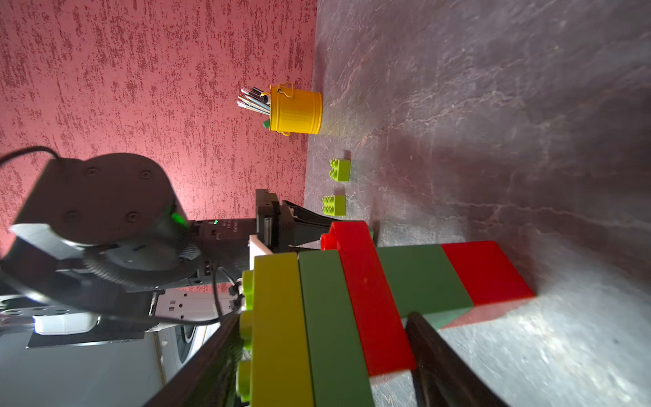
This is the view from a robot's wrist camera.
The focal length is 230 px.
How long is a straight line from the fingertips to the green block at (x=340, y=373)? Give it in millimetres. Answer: 20
